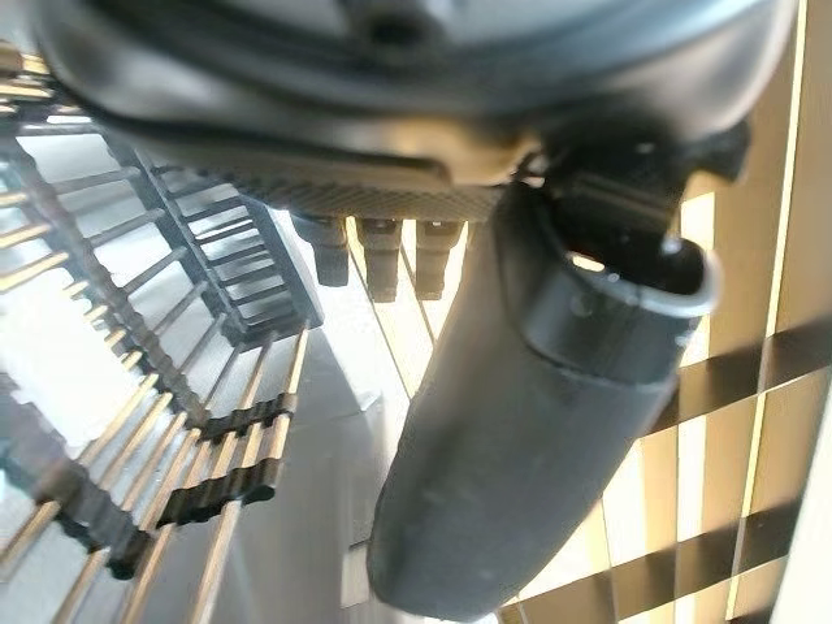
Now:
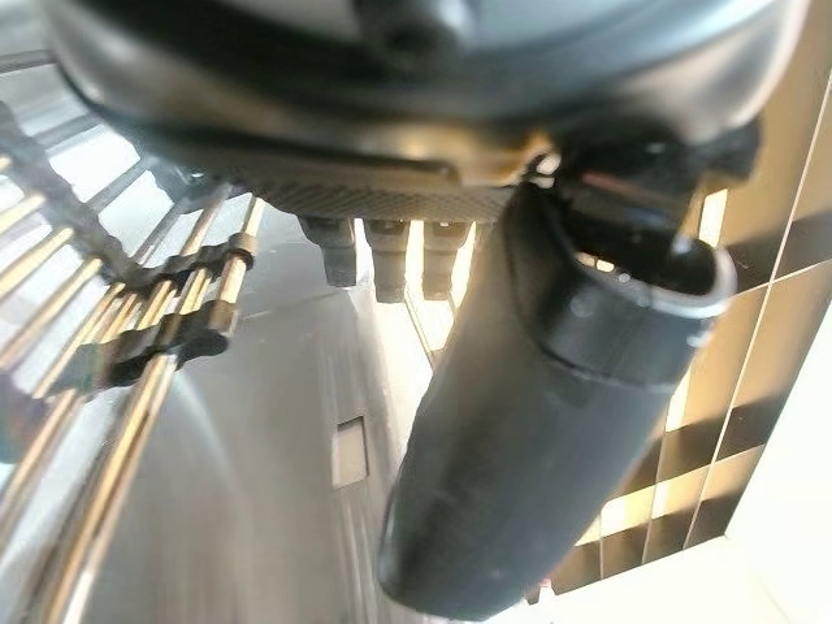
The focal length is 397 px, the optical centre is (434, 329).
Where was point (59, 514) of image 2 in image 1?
out of view
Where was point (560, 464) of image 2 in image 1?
on the gripper
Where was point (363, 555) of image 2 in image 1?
out of view
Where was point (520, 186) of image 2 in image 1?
on the gripper
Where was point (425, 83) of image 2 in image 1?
on the gripper
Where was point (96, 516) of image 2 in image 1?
out of view
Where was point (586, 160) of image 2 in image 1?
on the gripper
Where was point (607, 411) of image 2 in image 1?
on the gripper
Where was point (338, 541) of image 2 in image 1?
out of view
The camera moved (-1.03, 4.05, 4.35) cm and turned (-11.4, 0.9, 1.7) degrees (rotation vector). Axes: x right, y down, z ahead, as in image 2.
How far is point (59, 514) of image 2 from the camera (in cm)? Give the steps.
Match in image 1: out of view, so can't triangulate
Depth by eye ≈ 12.3 cm
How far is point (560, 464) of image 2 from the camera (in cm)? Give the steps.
Match in image 1: it moves with the camera, so can't triangulate
Depth by eye ≈ 6.1 cm
